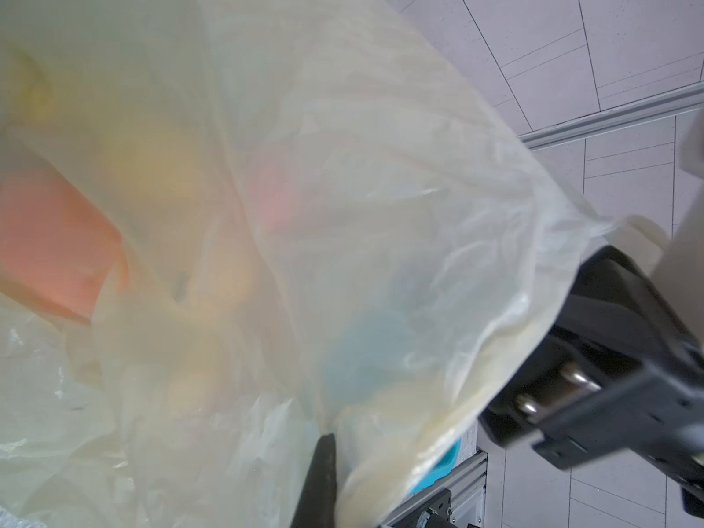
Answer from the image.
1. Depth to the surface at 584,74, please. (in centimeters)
That's 59.9 cm.
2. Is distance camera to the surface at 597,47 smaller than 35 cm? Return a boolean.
false
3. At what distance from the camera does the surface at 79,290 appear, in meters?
Close to 0.167 m.
